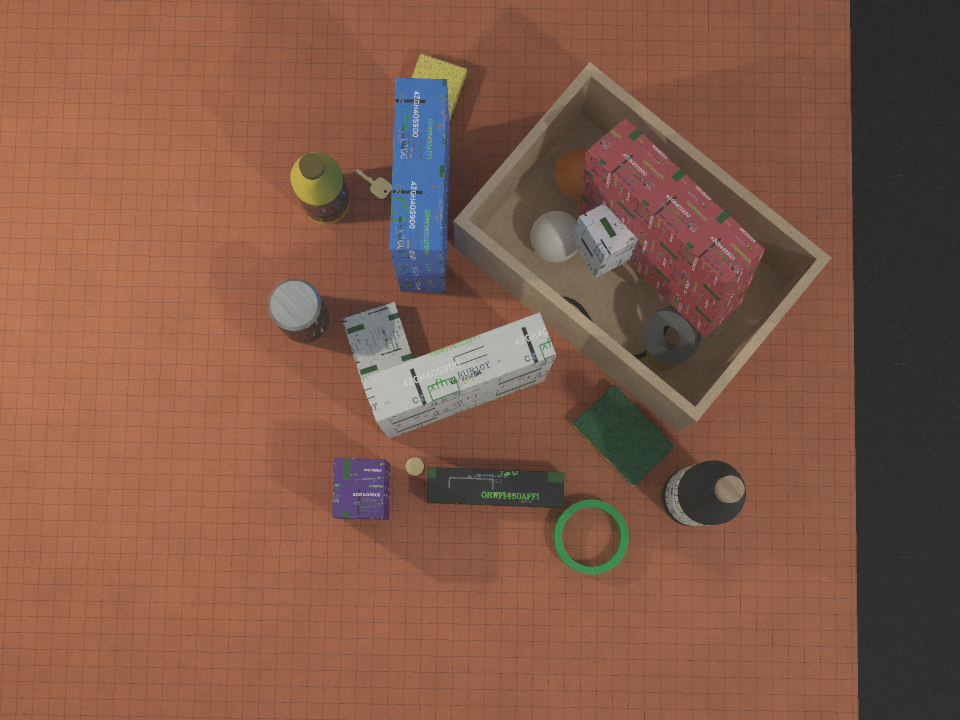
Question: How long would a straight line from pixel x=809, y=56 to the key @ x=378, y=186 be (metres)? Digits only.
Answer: 0.61

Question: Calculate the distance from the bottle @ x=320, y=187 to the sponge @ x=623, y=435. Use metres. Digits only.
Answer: 0.50

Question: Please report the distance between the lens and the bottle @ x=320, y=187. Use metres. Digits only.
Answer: 1.85

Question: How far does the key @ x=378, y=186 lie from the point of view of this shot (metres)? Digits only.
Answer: 2.01

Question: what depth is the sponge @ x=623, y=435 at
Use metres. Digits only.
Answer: 1.95

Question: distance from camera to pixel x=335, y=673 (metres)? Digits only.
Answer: 1.93

